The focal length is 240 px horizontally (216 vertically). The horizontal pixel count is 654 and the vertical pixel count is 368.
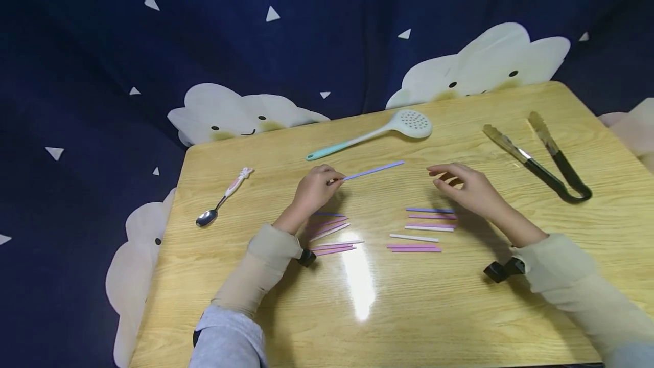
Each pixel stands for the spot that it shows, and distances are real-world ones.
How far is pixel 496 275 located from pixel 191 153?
757 mm

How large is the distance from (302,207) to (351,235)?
14.0 centimetres

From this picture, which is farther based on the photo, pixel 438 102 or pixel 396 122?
pixel 438 102

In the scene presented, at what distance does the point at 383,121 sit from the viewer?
2.073 ft

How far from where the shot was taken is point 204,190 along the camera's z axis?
0.62 metres

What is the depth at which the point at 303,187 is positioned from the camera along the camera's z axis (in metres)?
0.43

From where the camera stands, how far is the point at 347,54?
476mm

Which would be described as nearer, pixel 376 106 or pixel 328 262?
pixel 328 262

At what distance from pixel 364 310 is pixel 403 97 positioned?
54.1 cm

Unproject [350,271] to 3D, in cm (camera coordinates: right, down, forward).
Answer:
(4.9, 18.0, 45.0)

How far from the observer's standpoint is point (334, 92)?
0.56 meters

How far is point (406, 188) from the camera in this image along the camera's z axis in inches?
20.26

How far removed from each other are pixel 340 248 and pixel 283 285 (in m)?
0.13

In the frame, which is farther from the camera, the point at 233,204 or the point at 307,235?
the point at 233,204

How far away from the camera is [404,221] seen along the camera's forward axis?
0.48 metres

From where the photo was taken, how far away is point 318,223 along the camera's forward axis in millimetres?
510

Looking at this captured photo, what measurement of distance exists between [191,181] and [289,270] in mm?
379

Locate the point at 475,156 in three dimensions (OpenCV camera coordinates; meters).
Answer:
(0.327, -0.065, 0.529)

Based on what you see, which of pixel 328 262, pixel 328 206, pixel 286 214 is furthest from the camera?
pixel 328 206

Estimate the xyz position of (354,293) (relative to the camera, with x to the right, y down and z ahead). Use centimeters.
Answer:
(5.3, 21.6, 43.1)

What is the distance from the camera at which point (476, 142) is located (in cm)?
54.5

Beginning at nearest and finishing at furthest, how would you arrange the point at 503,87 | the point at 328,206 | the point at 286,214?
the point at 286,214 < the point at 328,206 < the point at 503,87

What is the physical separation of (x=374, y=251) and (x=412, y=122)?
1.093ft
